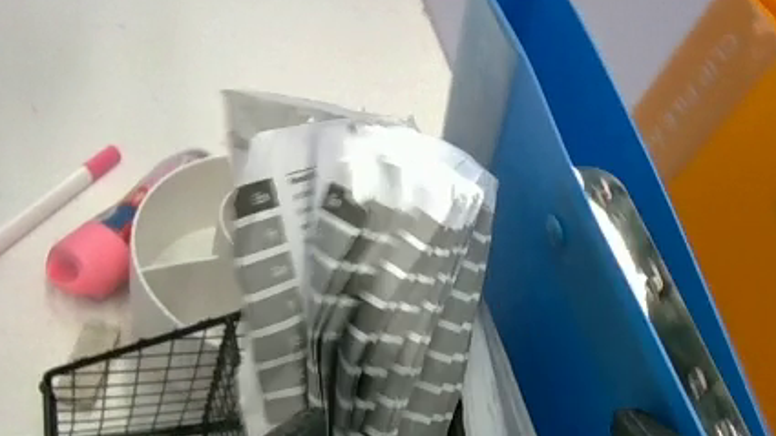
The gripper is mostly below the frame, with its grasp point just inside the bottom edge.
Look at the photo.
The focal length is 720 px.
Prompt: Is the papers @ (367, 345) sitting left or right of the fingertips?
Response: left

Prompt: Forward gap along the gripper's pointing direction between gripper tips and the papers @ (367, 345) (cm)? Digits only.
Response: 1.1

